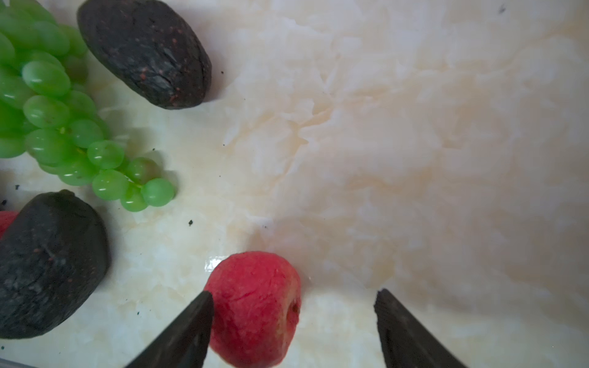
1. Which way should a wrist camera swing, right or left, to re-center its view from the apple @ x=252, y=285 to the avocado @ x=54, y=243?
left
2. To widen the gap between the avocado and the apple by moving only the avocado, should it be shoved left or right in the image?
left
